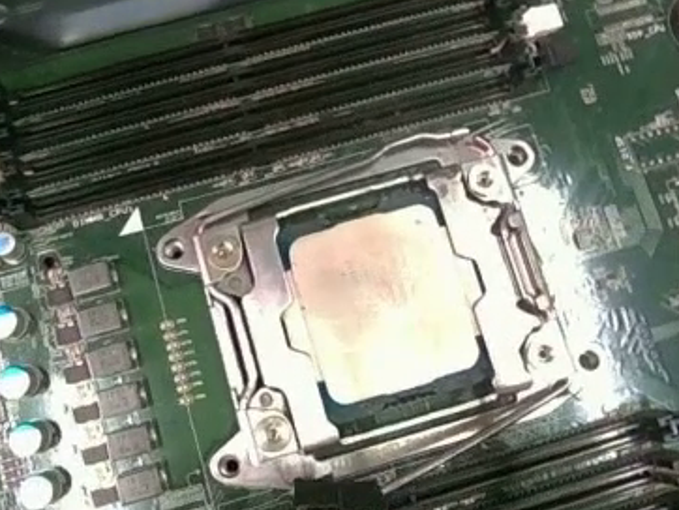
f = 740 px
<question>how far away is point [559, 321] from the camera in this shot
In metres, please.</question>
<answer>The depth is 0.196 metres.</answer>
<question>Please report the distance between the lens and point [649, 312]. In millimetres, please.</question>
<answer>Roughly 199 millimetres.</answer>
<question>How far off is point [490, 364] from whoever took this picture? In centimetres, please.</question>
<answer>Point [490, 364] sits about 18.8 centimetres away.</answer>
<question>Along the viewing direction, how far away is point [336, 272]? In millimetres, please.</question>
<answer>187 millimetres from the camera.</answer>
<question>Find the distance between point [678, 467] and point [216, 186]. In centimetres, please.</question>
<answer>Best guess: 13.2 centimetres.</answer>
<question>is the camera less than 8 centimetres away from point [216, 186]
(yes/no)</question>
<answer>no</answer>
